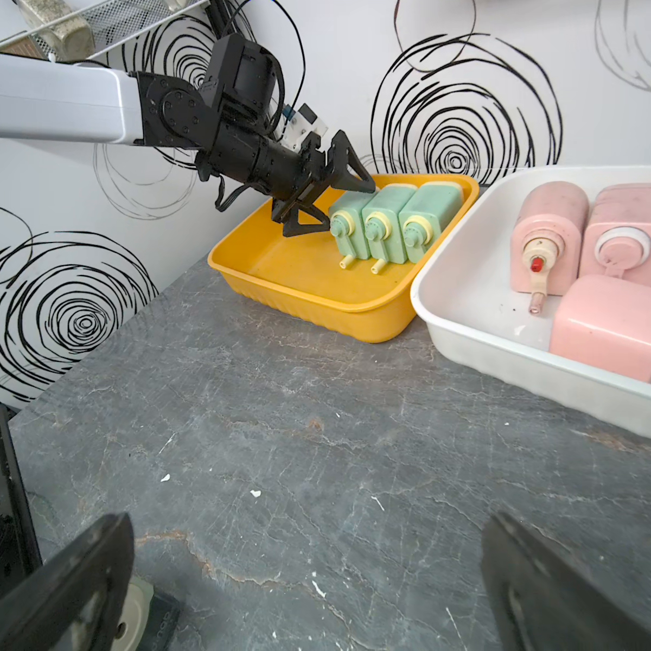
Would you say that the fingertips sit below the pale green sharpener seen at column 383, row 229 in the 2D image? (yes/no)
yes
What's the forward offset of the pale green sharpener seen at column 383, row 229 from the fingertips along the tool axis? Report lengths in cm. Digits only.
39.3
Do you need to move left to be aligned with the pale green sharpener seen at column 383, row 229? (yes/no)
no
